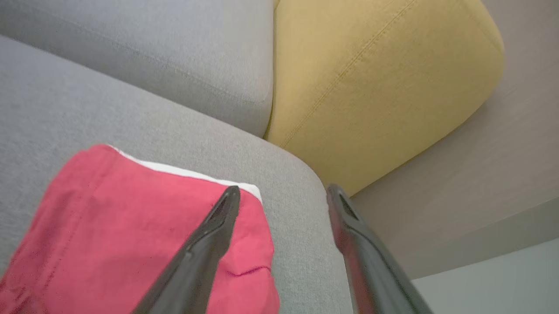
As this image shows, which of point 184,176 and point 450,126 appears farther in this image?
point 450,126

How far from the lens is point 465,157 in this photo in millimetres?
425

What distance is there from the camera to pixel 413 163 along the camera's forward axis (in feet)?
1.67

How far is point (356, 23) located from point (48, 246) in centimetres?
43.2

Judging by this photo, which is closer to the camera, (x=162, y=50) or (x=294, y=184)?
(x=294, y=184)

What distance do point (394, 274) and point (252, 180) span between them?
0.732ft

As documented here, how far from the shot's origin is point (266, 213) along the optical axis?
25.4cm

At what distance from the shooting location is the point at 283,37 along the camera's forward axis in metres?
0.67

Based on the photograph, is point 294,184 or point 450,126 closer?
point 294,184

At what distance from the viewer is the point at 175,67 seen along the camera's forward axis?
373 mm

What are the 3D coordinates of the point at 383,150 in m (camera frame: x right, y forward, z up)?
(0.222, 0.460, 0.052)

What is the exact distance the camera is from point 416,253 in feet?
1.52

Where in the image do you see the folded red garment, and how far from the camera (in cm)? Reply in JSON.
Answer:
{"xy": [109, 217], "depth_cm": 12.6}

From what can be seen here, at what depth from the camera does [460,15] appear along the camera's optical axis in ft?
0.94

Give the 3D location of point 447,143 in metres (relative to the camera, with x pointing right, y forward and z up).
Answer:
(0.361, 0.456, 0.068)

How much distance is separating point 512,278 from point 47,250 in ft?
2.56

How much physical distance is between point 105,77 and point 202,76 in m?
0.16

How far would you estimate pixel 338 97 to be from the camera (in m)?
0.38
